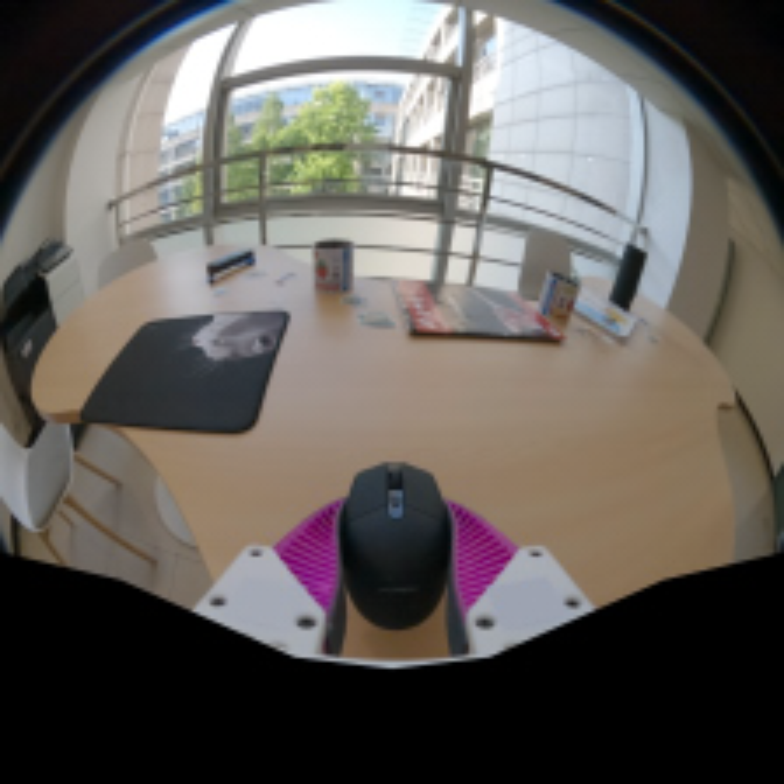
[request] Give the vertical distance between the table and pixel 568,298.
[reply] 50 millimeters
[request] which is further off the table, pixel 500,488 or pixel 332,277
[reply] pixel 332,277
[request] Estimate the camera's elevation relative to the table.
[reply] 219 millimeters
